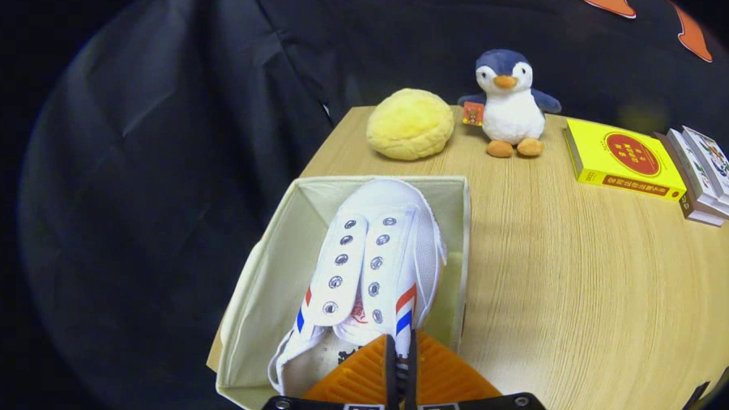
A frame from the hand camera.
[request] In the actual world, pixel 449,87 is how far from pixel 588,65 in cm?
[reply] 41.1
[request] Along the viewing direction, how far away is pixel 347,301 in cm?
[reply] 13.9
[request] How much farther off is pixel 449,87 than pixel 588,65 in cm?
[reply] 31.4
